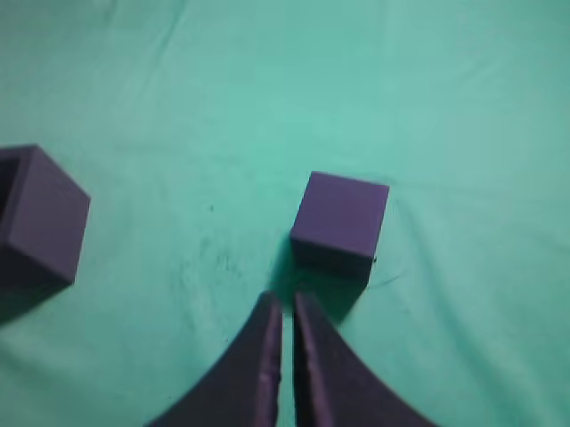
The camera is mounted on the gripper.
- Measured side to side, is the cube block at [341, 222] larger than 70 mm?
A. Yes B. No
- B
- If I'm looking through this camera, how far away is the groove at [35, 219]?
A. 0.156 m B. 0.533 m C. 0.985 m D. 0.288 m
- D
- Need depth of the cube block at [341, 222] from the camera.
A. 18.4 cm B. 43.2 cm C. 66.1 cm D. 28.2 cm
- D
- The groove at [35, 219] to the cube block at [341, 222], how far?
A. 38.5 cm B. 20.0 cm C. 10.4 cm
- B
